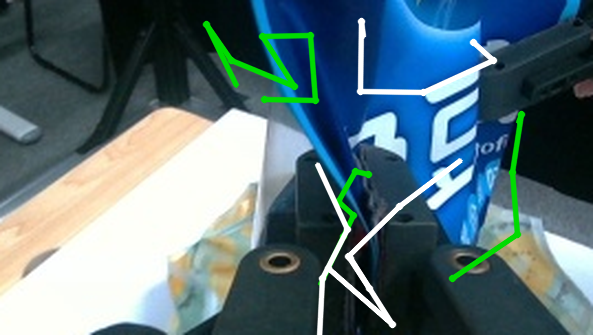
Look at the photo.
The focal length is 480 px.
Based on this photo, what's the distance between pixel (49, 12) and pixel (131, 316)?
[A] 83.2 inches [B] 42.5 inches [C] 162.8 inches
A
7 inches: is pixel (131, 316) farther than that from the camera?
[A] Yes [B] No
A
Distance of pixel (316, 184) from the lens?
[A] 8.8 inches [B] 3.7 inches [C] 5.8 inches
B
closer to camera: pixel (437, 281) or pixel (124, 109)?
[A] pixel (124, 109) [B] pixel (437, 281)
B
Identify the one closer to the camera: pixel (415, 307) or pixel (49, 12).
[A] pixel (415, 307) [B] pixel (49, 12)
A
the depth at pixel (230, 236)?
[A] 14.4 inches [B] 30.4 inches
A
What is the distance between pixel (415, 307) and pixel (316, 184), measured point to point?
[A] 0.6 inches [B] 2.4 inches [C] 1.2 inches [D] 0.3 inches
C
